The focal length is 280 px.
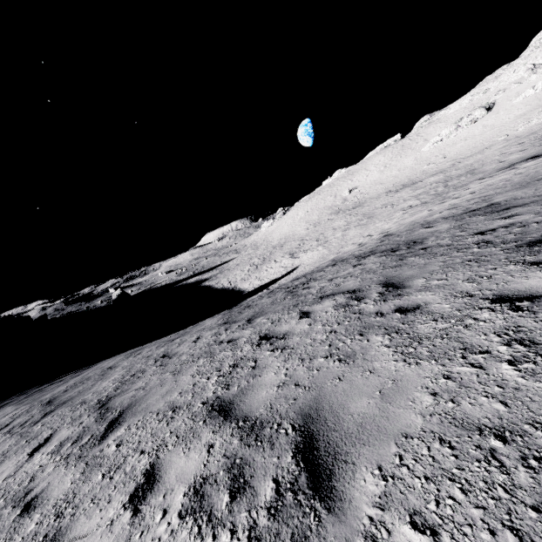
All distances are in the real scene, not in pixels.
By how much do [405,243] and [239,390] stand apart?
7.95m

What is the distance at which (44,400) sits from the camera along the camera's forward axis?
9.36 metres

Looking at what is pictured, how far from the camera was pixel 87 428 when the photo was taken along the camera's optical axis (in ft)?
17.3

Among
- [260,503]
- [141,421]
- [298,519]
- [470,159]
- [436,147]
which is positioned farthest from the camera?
[436,147]

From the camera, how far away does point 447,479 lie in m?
1.85

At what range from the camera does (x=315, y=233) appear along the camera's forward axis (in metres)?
53.5

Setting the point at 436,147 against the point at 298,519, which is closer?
the point at 298,519

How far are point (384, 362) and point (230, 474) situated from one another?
2.06 meters

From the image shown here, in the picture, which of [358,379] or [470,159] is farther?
[470,159]

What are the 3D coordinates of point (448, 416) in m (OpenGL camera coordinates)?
(1.45, -1.19, -2.29)

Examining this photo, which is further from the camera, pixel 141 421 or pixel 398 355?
pixel 141 421

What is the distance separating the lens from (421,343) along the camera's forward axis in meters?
3.41

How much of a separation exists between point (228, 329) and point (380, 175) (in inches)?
2673

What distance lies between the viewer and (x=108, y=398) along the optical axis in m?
6.49

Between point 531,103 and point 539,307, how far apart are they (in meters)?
61.2

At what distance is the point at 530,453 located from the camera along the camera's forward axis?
5.87ft

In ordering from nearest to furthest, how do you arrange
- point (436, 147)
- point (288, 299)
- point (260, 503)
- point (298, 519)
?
point (298, 519) → point (260, 503) → point (288, 299) → point (436, 147)

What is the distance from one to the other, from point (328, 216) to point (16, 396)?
59.1 m

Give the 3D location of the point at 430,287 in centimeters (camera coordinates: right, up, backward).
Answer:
(277, -28, -483)

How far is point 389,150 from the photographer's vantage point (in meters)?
72.2

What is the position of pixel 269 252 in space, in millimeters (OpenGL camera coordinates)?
(-269, 4144, -61527)

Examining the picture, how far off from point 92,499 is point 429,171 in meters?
60.0

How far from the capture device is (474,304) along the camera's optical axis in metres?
3.73
